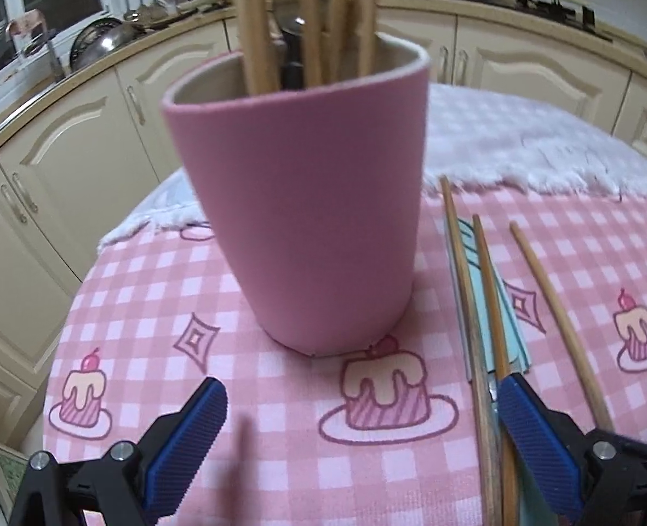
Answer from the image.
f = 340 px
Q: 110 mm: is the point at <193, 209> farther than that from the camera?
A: Yep.
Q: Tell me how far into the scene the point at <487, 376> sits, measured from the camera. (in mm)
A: 122 mm.
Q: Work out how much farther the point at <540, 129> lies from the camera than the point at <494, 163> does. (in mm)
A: 38 mm.
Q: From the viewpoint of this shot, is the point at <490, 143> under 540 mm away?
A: Yep.
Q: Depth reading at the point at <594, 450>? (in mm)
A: 52 mm.
